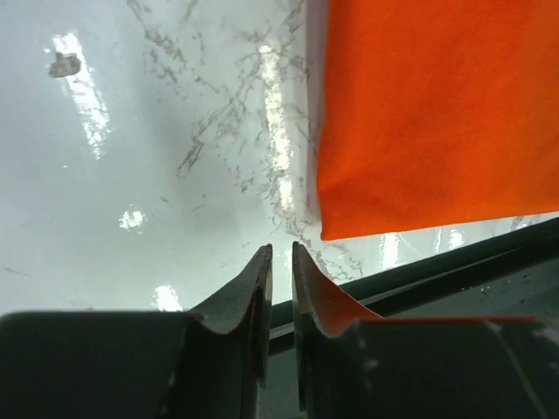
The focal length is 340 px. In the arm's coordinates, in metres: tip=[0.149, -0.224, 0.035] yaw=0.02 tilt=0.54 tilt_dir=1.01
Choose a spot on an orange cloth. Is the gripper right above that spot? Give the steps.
Orange cloth: at (441, 128)
Spot straight below the gripper: (263, 225)
Offset right in the image ≈ 0.082 m
Offset up in the image ≈ 0.047 m
Image right, in the arm's axes = (cos(yaw), sin(yaw)) = (cos(0.02), sin(0.02)) = (1.000, 0.020)
Image up, in the arm's axes = (-sin(yaw), cos(yaw)) = (-0.020, 1.000)
Move = offset right × image right + offset up × image up = 0.082 × (1.000, 0.020) + 0.047 × (-0.020, 1.000) = (0.081, 0.049) m
Target = tip + move = (0.149, -0.224) + (0.081, 0.049) = (0.230, -0.175) m
Length of the move = √(0.081² + 0.049²) = 0.095 m
Lined up (within 0.02 m)? 0.095 ≥ 0.02, so no
